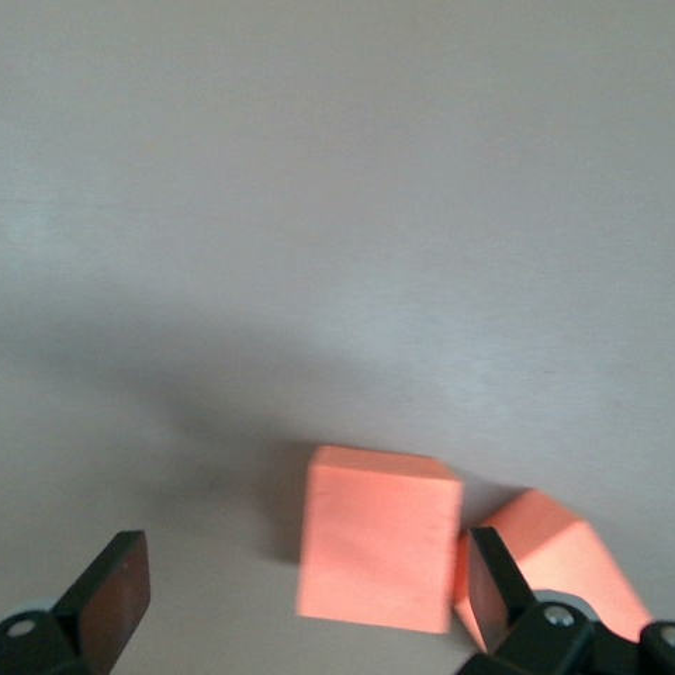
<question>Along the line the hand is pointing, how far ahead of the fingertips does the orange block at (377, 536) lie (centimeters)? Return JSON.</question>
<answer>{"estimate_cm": 5.4}</answer>
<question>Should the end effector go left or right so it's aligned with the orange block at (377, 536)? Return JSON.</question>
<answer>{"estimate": "right"}</answer>
